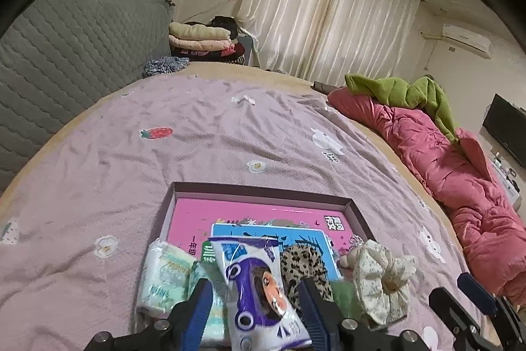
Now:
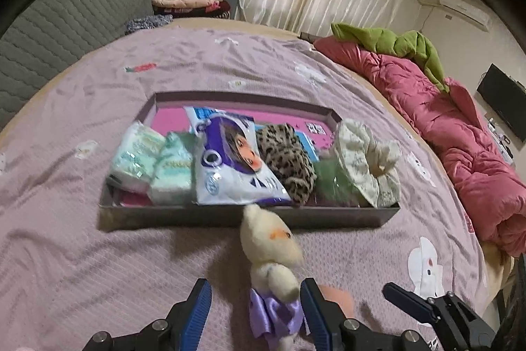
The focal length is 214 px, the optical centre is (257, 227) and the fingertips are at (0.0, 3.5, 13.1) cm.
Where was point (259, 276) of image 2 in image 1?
out of view
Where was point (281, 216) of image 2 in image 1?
[300, 350]
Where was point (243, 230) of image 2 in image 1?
out of view
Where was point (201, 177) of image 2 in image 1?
[235, 338]
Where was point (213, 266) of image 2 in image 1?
out of view
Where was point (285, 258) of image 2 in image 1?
out of view
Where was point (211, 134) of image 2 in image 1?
[242, 286]
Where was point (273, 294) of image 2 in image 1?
out of view
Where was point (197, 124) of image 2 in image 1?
[226, 267]
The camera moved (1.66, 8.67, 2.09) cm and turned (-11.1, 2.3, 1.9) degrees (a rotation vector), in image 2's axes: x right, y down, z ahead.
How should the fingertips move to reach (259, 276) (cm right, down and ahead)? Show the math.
In image 1: out of view, so can't triangulate
Estimated depth ≈ 13.8 cm
Right of the camera = (x − centre x) × depth / focal length = (259 − 257) × 13.8 / 214 = 0.1 cm
Down from the camera = (y − centre y) × depth / focal length = (276 − 227) × 13.8 / 214 = 3.2 cm
Offset = (right, down, depth) − fingertips = (0.1, 3.2, 13.8) − (0.0, 3.5, 13.1) = (0.1, -0.3, 0.7) cm
Would the fingertips close on that exact spot? maybe
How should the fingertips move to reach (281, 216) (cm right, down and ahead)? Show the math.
In image 1: (300, 350)
Lens distortion: too large to triangulate
Estimated depth ≈ 17.9 cm
Right of the camera = (x − centre x) × depth / focal length = (281 − 257) × 17.9 / 214 = 2.0 cm
Down from the camera = (y − centre y) × depth / focal length = (216 − 227) × 17.9 / 214 = -0.9 cm
Offset = (right, down, depth) − fingertips = (2.0, -0.9, 17.9) − (0.0, 3.5, 13.1) = (2.0, -4.4, 4.8) cm
Would the fingertips close on that exact spot? no
